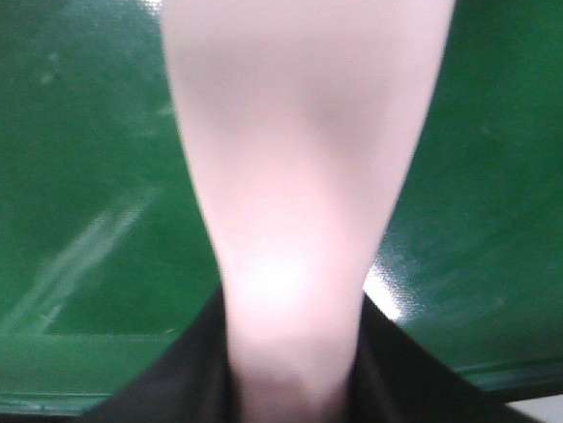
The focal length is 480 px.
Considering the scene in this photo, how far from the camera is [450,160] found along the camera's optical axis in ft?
0.511

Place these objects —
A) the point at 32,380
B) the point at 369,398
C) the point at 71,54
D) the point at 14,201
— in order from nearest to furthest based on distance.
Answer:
the point at 369,398, the point at 71,54, the point at 14,201, the point at 32,380

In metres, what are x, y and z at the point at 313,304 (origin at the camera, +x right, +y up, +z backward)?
(0.006, -0.017, -0.088)

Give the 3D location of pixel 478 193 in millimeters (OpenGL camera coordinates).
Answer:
(67, 6, -162)

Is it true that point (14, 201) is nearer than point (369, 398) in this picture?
No

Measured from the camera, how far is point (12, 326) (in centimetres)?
19.1

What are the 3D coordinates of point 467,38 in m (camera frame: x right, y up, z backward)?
(0.053, 0.050, -0.135)

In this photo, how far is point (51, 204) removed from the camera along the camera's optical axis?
167mm

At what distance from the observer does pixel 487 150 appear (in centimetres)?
15.3

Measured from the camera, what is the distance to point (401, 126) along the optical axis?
113 millimetres

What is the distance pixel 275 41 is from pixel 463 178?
0.106 m

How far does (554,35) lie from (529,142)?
0.033 meters

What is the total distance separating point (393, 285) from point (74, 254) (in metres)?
0.116

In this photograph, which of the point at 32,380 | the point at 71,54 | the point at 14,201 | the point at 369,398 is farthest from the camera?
the point at 32,380

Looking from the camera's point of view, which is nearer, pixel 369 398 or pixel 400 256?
pixel 369 398

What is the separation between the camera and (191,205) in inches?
6.57

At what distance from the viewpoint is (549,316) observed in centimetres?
18.0

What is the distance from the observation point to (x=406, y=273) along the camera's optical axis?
174mm

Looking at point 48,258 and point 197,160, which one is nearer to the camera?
point 197,160

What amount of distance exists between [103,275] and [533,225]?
0.155 metres

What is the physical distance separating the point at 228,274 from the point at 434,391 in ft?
0.124

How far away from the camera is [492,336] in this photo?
7.26 inches

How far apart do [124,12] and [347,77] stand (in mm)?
86
